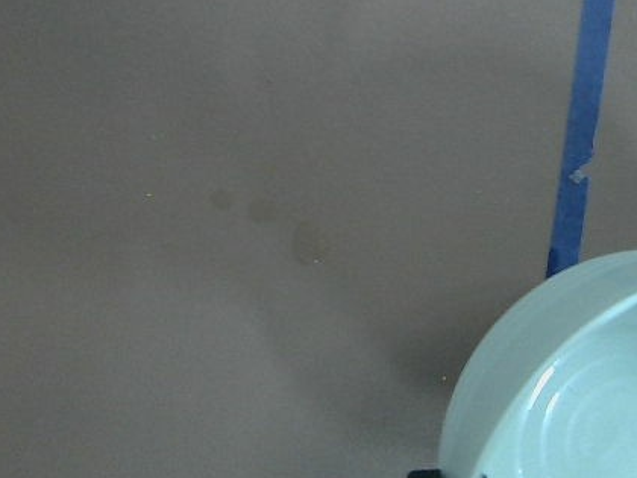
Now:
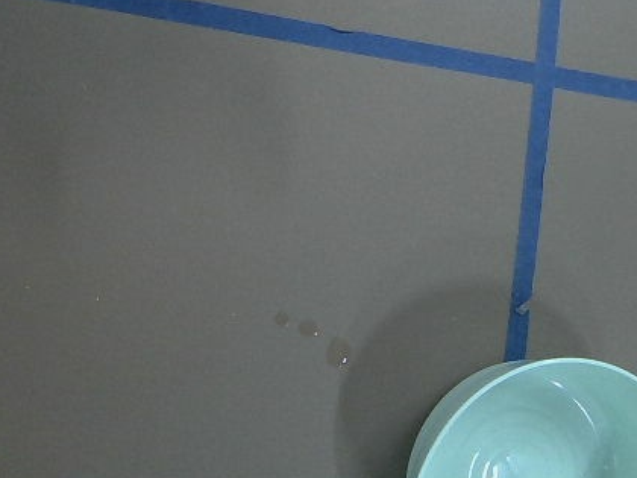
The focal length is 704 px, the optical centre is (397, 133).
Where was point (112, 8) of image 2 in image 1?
out of view
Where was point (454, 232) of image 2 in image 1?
[477, 67]
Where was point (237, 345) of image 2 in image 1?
[159, 235]
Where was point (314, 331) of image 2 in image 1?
[273, 214]
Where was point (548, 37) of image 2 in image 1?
out of view
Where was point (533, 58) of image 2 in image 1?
out of view
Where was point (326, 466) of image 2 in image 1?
[300, 393]
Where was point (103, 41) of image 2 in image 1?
out of view
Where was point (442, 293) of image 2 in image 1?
[460, 156]
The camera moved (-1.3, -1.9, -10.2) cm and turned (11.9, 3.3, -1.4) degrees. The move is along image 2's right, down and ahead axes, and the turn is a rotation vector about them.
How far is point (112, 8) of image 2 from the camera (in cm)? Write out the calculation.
In image 1: out of view, so can't triangulate
Depth ≈ 28.1 cm
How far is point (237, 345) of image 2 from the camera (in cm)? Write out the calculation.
In image 1: (159, 235)
Lens distortion: small
Without the rotation = (159, 235) rotated by (-11.9, -3.3, 1.4) degrees = (94, 388)
Parallax in x = 94 − 237 = -143 px
Pixels from centre = 94 − 397 = -303 px
Depth = (focal length × move right − pixels from centre × move ahead) / parallax = (704 × (-1.3) − (-303) × (-10.2)) / (-143) = (-915.2 − 3090.6) / (-143) = -4005.8 / (-143) = 28.0 cm
